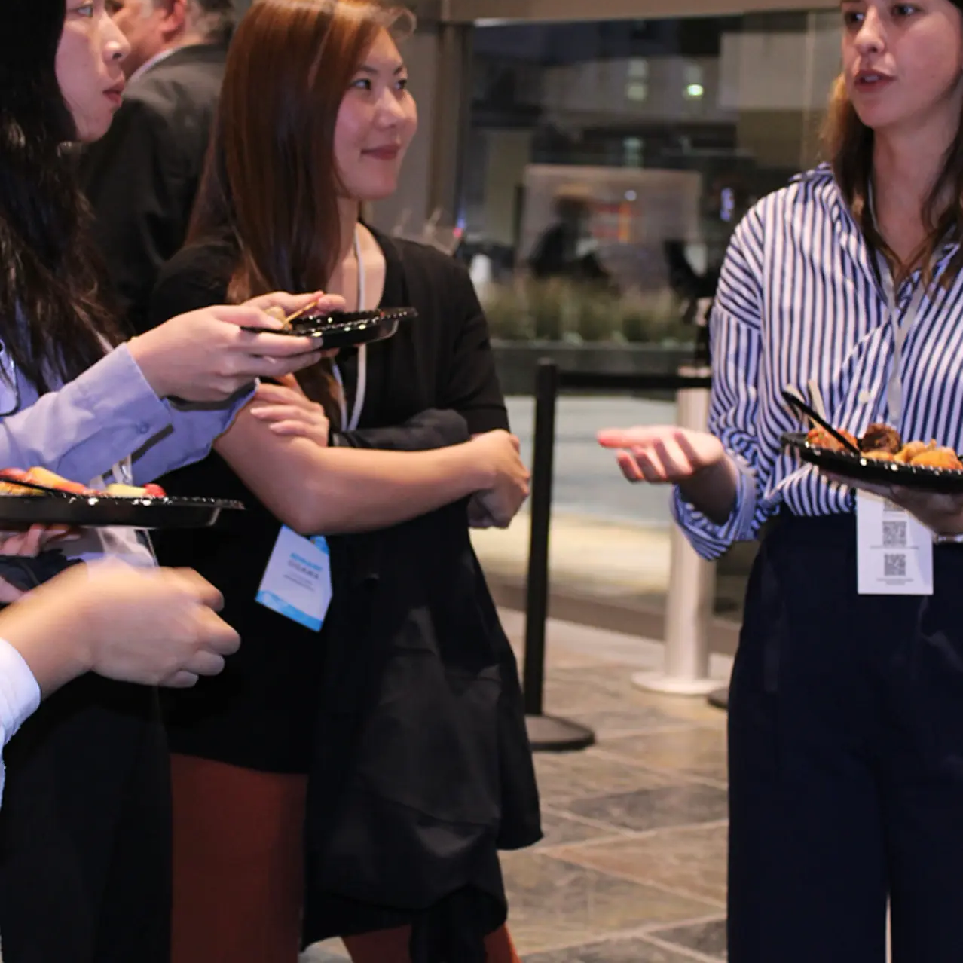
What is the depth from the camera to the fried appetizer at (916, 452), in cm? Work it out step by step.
Opposite edges: (895, 459), (938, 447)
Real size across the view ~ 5.2 cm
Size in pixels = sqrt((938 - 895)**2 + (459 - 447)**2) = 45 px
Focal length ~ 1870 px
Distance = focal length * real size / size in pixels = 1870 * 5.2 / 45 = 216.1 cm
